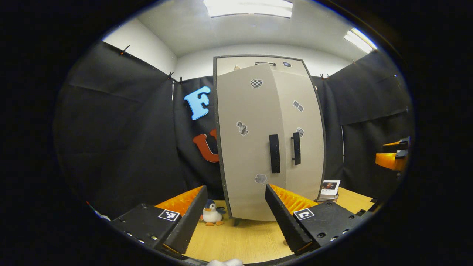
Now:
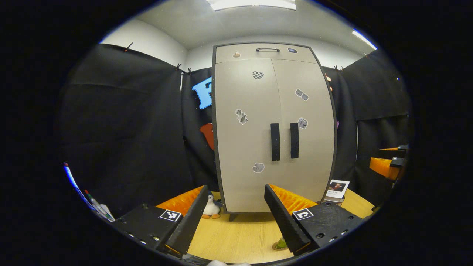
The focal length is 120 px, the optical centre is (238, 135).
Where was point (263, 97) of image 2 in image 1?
[263, 110]
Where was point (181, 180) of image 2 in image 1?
[176, 191]
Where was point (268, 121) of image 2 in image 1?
[267, 133]
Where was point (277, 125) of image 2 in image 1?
[276, 136]
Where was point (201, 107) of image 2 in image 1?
[193, 118]
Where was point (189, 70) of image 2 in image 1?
[180, 79]
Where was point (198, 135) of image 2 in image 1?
[192, 146]
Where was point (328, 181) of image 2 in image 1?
[321, 182]
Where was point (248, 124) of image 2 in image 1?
[248, 136]
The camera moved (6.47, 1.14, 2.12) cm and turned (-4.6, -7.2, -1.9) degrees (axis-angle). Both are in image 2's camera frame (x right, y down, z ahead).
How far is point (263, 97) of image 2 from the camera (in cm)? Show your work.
In image 1: (263, 110)
Lens distortion: too large to triangulate
Depth by eye ≈ 39.5 cm
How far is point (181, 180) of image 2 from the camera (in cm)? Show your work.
In image 1: (176, 191)
Lens distortion: too large to triangulate
Depth by eye ≈ 89.0 cm
